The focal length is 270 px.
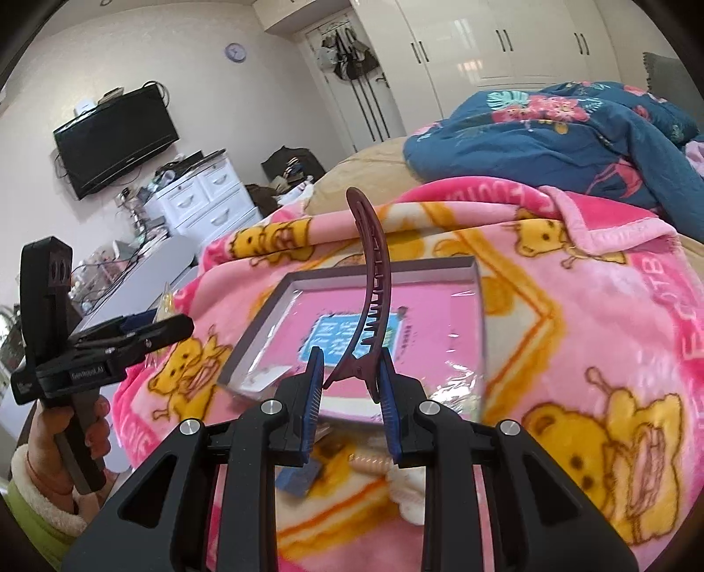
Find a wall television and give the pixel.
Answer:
[115,137]

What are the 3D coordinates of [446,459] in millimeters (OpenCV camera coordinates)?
(24, 41, 54)

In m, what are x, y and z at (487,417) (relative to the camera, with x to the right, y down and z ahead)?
(0.128, 0.119, 0.208)

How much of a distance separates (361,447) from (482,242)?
1.118 feet

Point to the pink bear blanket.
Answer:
(594, 352)

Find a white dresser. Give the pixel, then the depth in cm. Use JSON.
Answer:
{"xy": [203, 194], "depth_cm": 130.0}

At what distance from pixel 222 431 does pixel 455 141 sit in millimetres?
652

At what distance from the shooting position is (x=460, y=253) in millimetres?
398

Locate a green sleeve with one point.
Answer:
(37, 526)

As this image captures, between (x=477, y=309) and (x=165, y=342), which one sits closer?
(x=165, y=342)

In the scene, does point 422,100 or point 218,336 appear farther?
point 422,100

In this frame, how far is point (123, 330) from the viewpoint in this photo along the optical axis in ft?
0.622

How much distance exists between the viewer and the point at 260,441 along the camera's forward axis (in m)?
0.061

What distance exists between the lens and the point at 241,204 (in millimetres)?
1527

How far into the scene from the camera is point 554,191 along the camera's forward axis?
342 millimetres

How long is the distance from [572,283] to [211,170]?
1.682 metres

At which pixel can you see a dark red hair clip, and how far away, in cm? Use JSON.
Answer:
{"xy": [374, 282], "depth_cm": 12.5}

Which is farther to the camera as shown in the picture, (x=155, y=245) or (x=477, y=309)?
(x=155, y=245)

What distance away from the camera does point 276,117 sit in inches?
85.43

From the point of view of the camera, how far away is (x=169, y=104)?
1.218 metres

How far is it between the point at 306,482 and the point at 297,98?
10.490 feet

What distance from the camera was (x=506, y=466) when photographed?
0.049m
